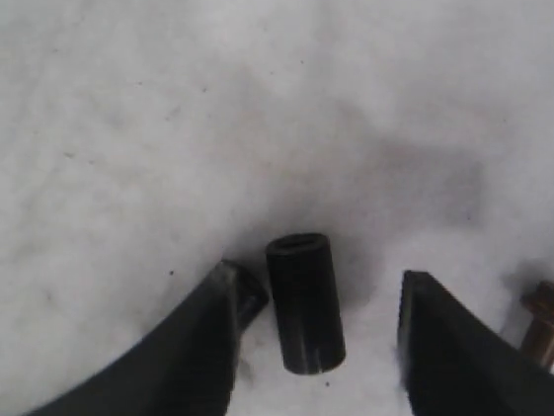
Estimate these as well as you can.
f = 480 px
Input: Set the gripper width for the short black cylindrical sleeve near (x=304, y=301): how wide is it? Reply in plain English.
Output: Approximately 18 mm.
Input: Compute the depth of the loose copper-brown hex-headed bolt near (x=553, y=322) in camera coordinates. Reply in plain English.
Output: Somewhere near 144 mm.
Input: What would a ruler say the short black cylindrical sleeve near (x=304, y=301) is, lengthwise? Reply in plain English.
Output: Approximately 38 mm.
